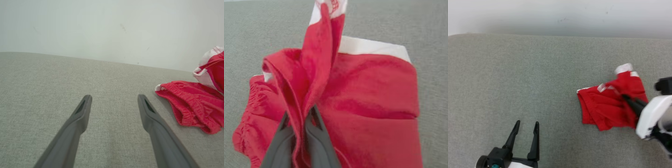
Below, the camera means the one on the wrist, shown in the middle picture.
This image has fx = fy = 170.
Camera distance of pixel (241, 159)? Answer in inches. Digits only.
7.0
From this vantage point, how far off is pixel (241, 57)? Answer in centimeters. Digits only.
25.4
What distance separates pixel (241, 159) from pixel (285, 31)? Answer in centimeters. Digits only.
20.1
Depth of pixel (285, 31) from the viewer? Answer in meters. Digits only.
0.269
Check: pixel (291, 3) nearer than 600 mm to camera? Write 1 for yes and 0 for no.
1
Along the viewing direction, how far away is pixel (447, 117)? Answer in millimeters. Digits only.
176
